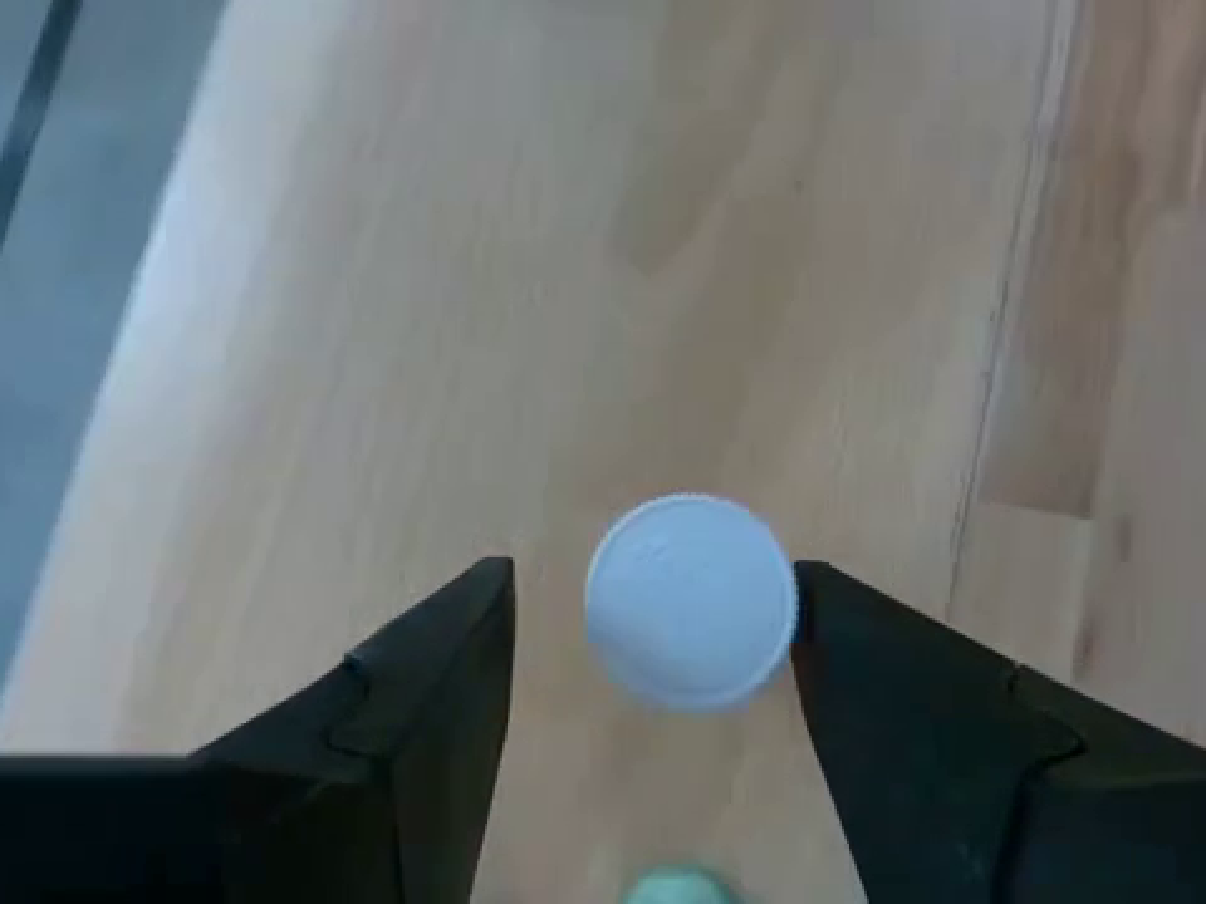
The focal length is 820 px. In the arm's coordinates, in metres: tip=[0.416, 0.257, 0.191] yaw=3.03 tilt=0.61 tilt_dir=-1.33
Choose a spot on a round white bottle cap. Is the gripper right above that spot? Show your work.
Round white bottle cap: pixel (692, 598)
Spot straight below the gripper: (668, 600)
Offset right in the image ~ 0.004 m
Offset up in the image ~ -0.001 m
Image right, in the arm's axes = (cos(yaw), sin(yaw)) = (cos(3.03), sin(3.03)) = (-0.994, 0.111)
Image up, in the arm's axes = (-sin(yaw), cos(yaw)) = (-0.111, -0.994)
Move = offset right * image right + offset up * image up = 0.004 * (-0.994, 0.111) + (-0.001) * (-0.111, -0.994) = (-0.004, 0.001) m
Target = tip + move = (0.416, 0.257) + (-0.004, 0.001) = (0.412, 0.258) m
Length of the move = sqrt((-0.004)**2 + 0.001**2) = 0.004 m
Lined up (within 0.02 m)? 0.004 < 0.02, so yes
